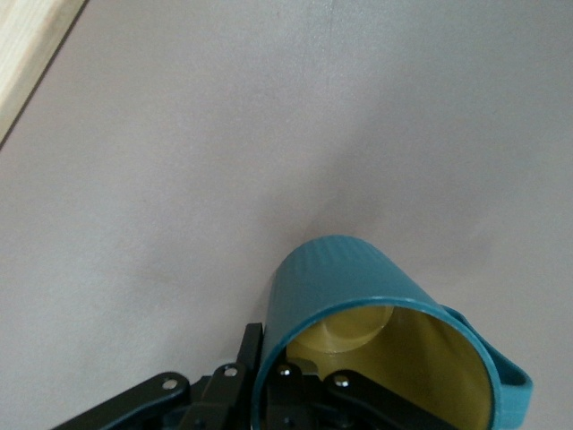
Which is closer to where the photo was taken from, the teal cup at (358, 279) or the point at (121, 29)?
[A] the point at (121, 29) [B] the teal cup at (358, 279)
[B]

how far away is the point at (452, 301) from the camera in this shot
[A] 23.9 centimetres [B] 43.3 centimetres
[A]

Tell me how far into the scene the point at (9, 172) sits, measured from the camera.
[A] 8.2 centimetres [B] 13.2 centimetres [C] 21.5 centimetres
[C]

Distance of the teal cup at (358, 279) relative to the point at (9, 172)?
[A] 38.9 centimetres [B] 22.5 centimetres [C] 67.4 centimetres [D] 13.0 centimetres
[B]

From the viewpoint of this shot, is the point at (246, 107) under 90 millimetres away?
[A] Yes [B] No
[B]

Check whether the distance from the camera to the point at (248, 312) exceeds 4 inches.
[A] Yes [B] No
[A]

